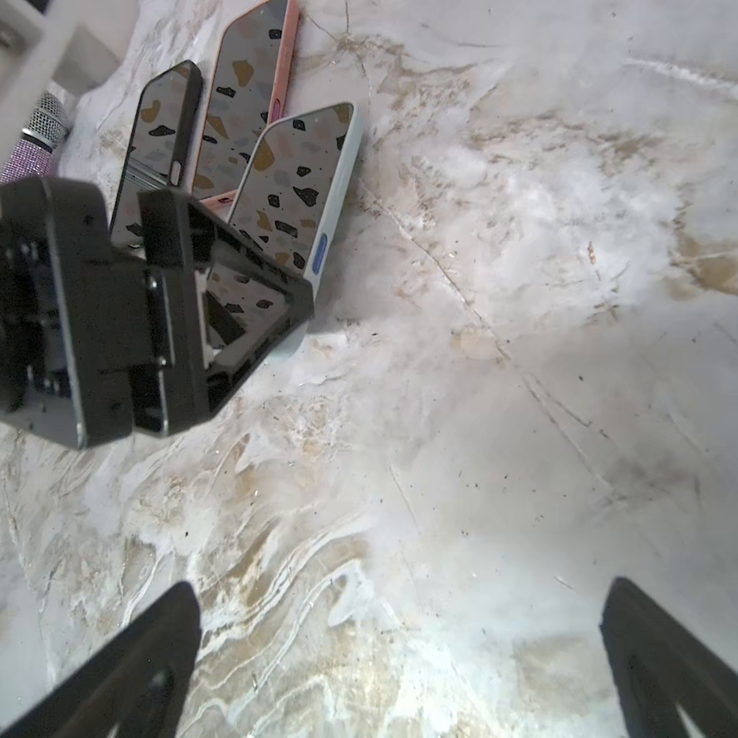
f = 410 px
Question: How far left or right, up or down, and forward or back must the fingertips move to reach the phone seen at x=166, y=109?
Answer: left 19.1 cm, up 11.1 cm, forward 33.6 cm

